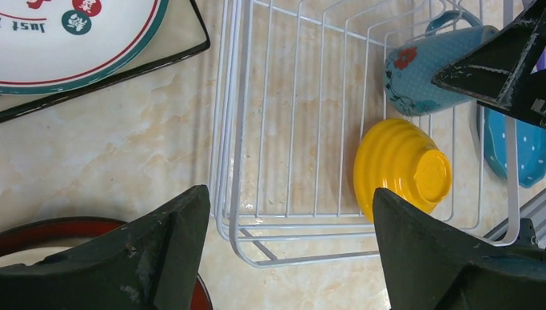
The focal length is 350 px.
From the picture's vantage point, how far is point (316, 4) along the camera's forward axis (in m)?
0.375

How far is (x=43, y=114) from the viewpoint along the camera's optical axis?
255mm

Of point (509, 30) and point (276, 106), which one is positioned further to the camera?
point (276, 106)

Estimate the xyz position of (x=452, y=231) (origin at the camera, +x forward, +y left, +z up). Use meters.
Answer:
(0.092, -0.049, -0.021)

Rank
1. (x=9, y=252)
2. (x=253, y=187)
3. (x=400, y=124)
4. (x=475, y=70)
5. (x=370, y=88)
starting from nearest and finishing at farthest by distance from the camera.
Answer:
(x=9, y=252) < (x=475, y=70) < (x=253, y=187) < (x=400, y=124) < (x=370, y=88)

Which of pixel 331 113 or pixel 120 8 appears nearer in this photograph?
pixel 120 8

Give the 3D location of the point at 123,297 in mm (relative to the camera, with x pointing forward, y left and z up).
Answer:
(76, 32, -31)

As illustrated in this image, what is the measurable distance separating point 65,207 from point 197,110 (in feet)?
0.411

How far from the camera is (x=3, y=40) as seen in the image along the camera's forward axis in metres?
0.232

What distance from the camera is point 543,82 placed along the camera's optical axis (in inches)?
10.43

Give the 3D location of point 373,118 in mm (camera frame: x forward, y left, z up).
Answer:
(405, -120, 43)

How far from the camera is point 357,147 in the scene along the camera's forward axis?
0.391m

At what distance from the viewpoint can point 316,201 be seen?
0.360m

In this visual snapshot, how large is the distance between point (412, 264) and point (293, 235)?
25.5 centimetres

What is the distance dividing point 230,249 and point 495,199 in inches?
16.96

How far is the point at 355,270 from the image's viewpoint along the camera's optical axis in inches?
15.00

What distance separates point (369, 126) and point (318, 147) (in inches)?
3.15

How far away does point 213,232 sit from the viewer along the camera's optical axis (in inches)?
12.18

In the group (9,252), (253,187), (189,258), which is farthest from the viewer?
(253,187)

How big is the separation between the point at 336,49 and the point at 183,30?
0.581 ft

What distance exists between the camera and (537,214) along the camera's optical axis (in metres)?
0.570

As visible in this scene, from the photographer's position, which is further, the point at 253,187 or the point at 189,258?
the point at 253,187

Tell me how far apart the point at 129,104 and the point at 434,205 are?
0.987 ft
